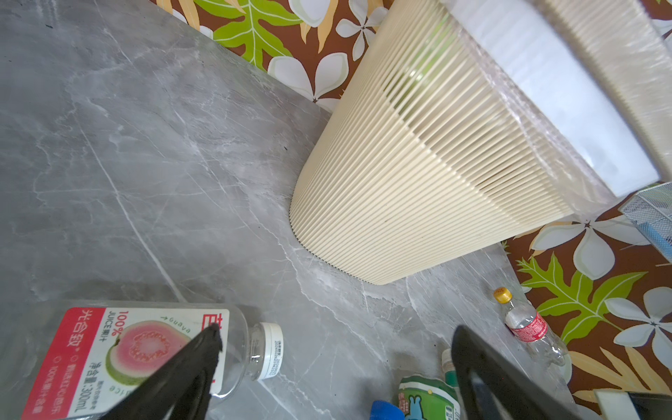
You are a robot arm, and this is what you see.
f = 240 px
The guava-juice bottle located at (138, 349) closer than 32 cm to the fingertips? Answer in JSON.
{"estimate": true}

